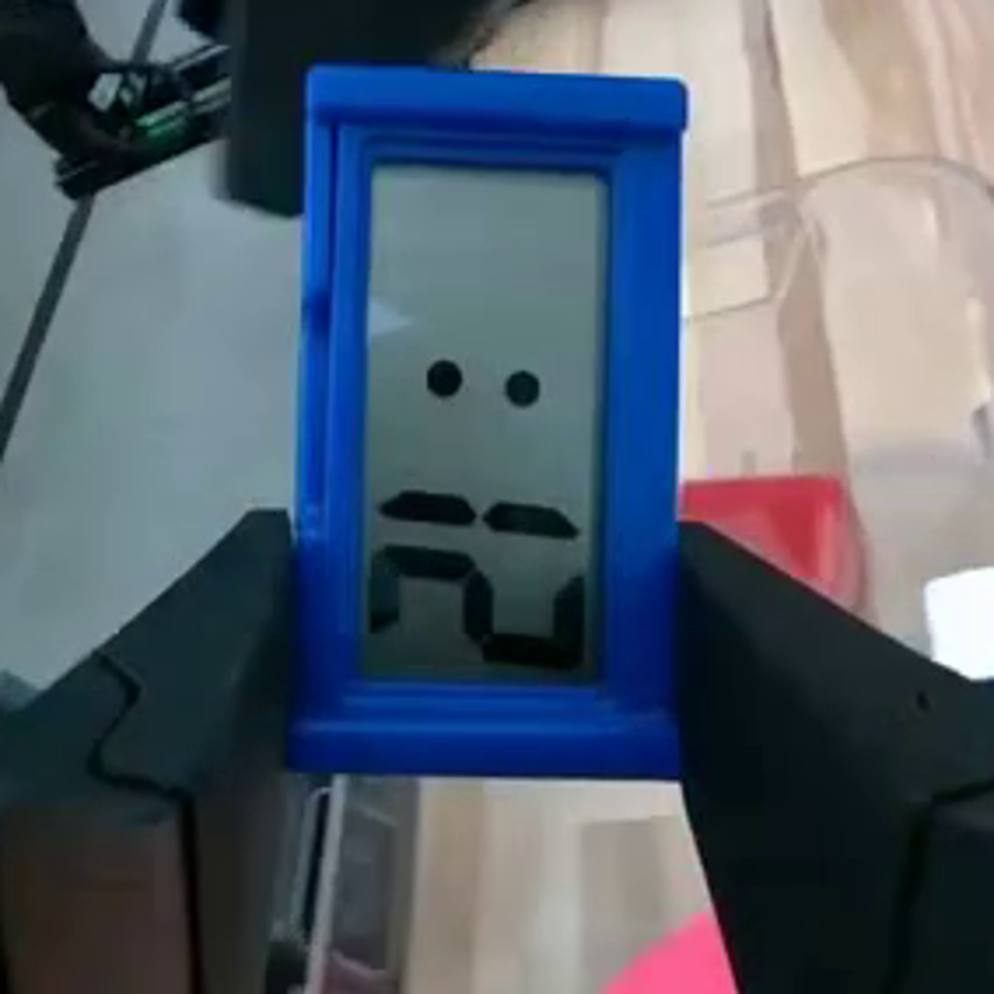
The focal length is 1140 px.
The real-world width of the blue clock is close to three centimetres.
The real-world length of the blue clock comes to approximately six centimetres.
The distance from the camera to the blue clock is ten centimetres.
